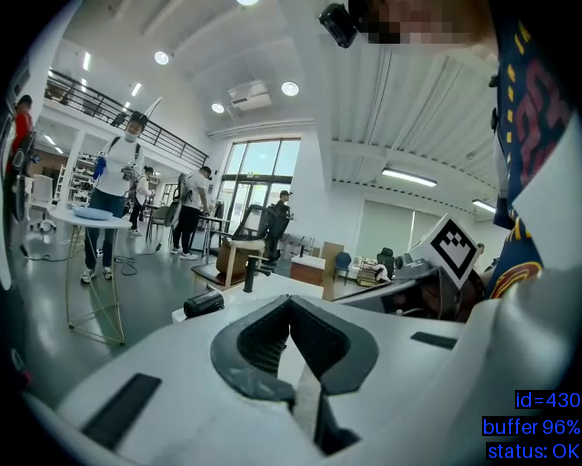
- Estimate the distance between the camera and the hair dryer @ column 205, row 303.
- That's 0.35 m.
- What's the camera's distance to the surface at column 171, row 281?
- It's 1.26 m away.
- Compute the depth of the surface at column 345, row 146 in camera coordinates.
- Roughly 2.25 m.
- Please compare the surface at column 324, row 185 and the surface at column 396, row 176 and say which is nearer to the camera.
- I'd say the surface at column 396, row 176.
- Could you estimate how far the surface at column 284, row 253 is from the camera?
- 4.10 m from the camera.
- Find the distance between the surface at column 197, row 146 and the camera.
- Around 4.83 m.
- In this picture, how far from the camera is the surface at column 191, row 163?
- Roughly 4.86 m.
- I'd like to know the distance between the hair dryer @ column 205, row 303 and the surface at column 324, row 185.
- It comes to 4.33 m.
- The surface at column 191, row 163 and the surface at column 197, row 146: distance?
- 0.79 m
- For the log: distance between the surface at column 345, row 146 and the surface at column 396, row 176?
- Estimated: 1.21 m.
